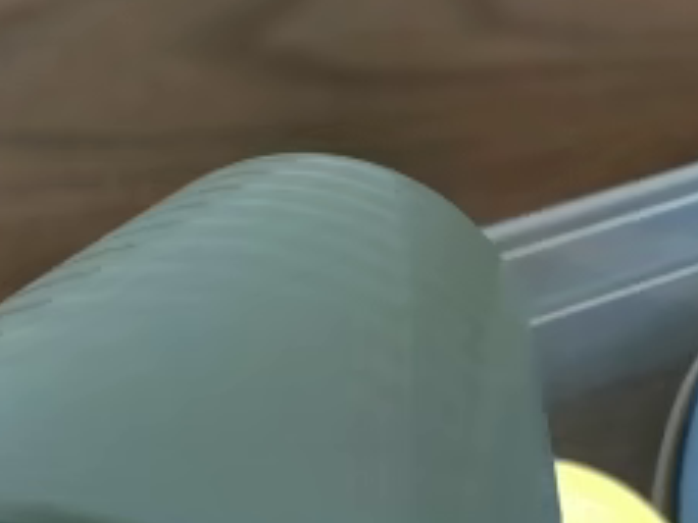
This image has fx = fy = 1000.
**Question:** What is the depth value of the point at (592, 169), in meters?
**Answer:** About 0.358 meters.

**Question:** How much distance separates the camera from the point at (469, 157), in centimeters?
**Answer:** About 36.1 centimeters.

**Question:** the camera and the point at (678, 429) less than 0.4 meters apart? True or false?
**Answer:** True.

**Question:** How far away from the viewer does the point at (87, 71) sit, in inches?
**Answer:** About 14.9 inches.

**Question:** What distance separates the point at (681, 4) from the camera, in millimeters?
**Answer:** About 381 millimeters.

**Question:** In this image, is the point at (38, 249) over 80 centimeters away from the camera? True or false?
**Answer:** False.

